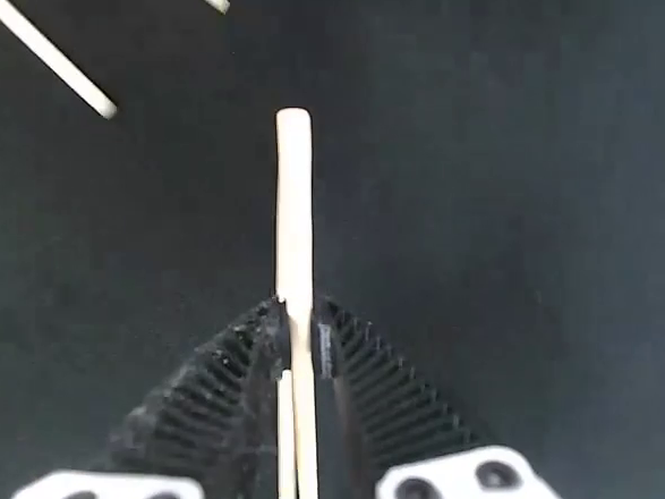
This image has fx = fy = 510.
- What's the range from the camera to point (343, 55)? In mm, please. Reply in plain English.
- Somewhere near 192 millimetres.
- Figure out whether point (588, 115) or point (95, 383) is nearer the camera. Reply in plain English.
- That's point (95, 383).
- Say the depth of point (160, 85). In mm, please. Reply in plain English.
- Somewhere near 178 millimetres.
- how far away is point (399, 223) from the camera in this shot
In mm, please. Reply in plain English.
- 207 millimetres from the camera.
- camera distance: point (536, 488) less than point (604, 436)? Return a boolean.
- True
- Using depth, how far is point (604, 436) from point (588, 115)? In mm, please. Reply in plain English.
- 158 millimetres
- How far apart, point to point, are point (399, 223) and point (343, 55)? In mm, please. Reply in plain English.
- About 68 millimetres, straight-line.
